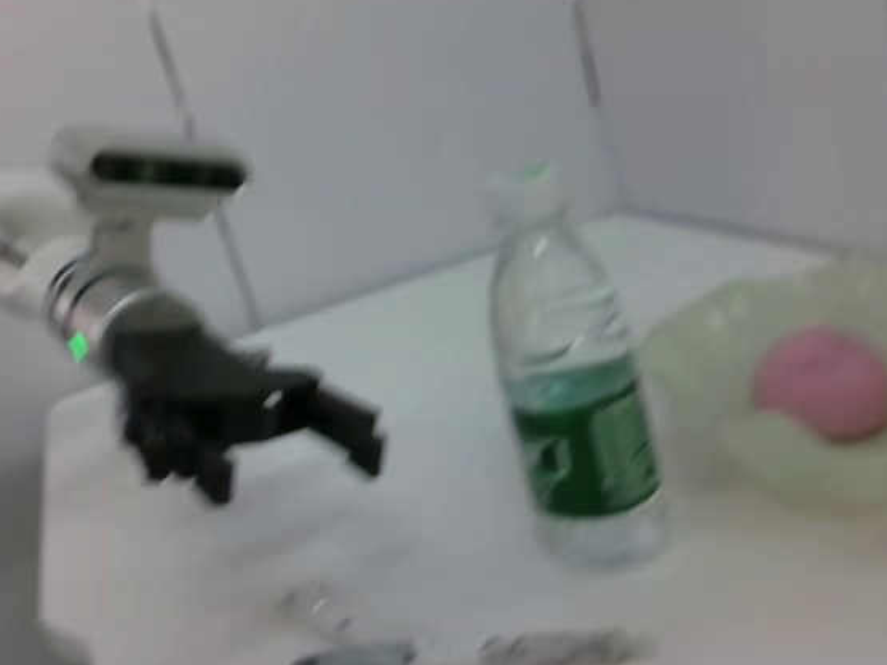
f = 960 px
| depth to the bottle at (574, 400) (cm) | 39.8 |
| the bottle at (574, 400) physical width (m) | 0.058 |
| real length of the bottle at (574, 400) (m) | 0.175 |
